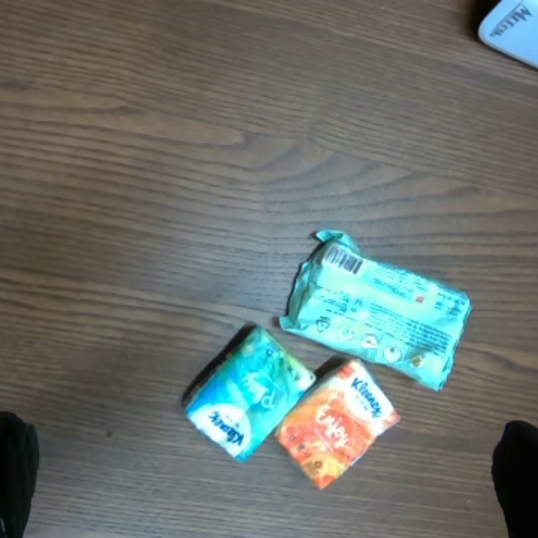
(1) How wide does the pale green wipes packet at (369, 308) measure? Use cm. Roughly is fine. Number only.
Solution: 7
